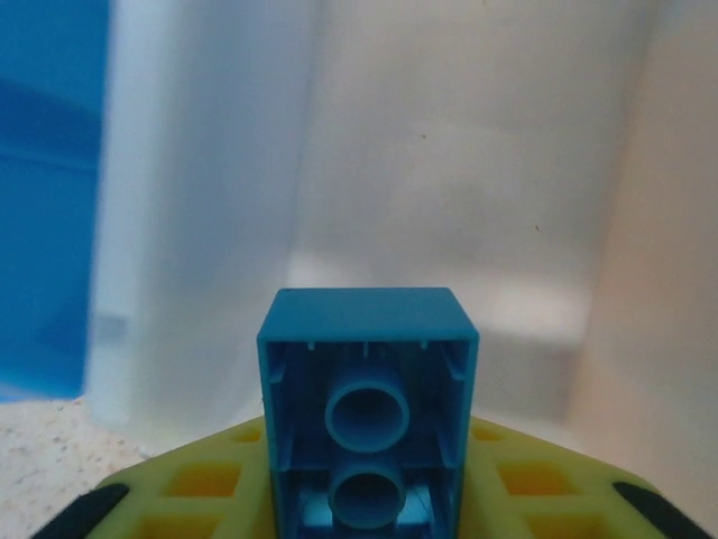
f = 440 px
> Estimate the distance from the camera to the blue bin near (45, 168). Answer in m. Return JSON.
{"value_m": 0.103}
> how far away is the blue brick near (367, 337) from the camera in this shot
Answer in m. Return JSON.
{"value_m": 0.064}
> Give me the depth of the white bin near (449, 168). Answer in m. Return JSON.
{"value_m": 0.137}
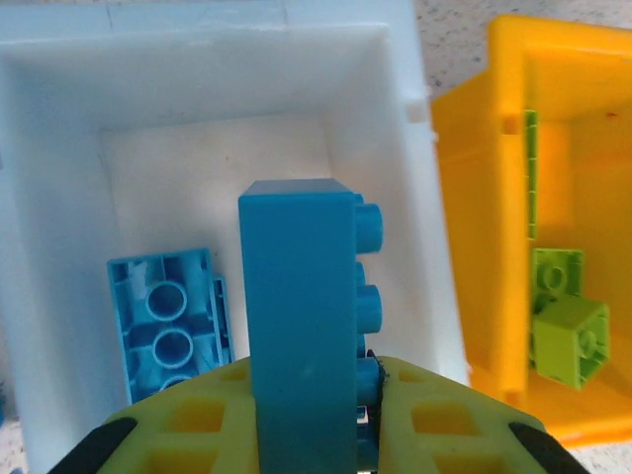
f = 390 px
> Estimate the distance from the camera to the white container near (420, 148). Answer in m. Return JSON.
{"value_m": 0.114}
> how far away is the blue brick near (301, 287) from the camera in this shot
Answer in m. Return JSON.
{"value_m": 0.063}
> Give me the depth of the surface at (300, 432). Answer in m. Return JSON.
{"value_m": 0.068}
